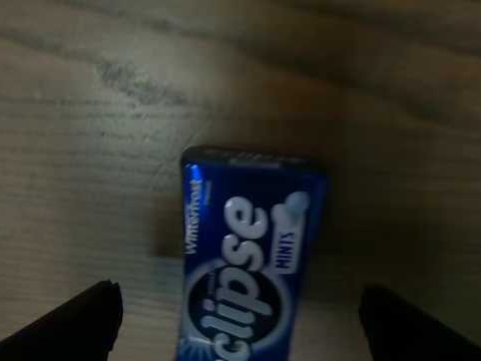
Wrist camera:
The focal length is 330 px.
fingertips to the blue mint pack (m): 0.020
